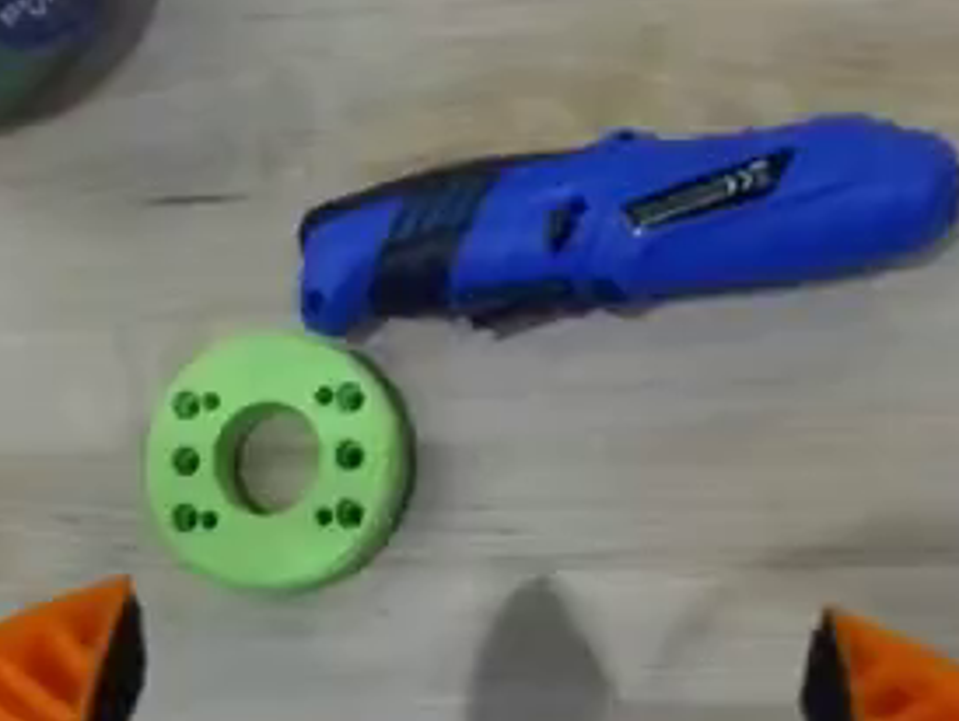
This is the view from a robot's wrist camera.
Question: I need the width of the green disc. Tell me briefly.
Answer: I'd estimate 8.9 cm.

